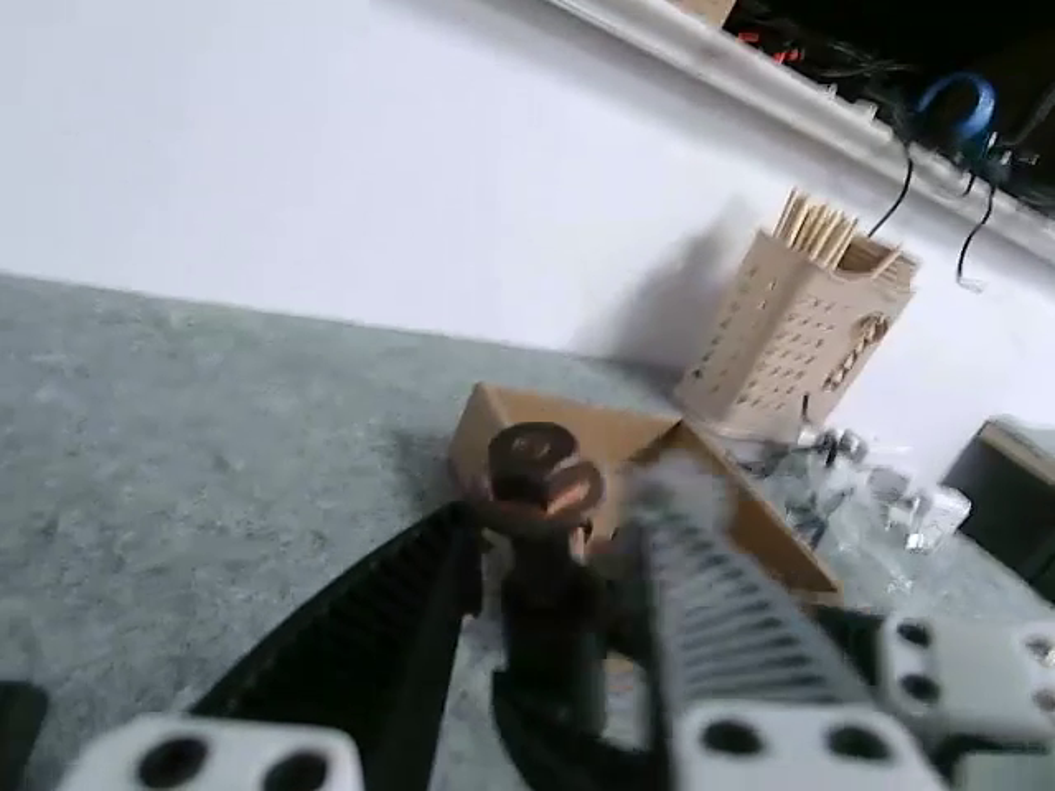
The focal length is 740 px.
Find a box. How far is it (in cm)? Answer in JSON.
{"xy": [617, 437], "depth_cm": 45.6}
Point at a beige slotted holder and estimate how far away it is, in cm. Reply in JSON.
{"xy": [800, 325], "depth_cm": 55.3}
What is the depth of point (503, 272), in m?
0.554
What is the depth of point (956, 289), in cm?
78.1
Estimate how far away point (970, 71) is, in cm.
78.5
